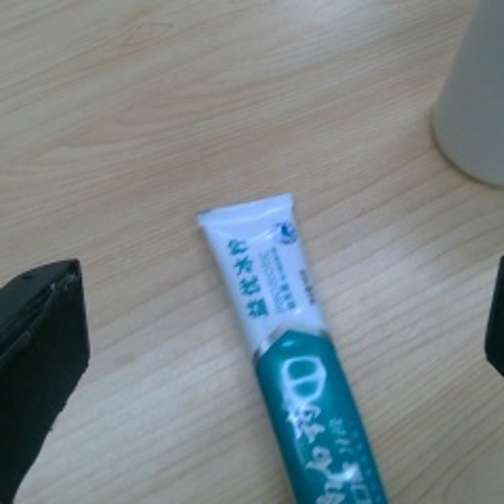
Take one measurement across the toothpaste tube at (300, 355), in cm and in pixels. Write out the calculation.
Real span ≈ 3.2 cm
Endpoints: (257, 369), (333, 345)
Span in the image = √((333 - 257)² + (369 - 345)²) = 80 px
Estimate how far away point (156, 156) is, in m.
0.242
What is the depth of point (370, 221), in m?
0.218
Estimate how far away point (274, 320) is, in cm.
18.6
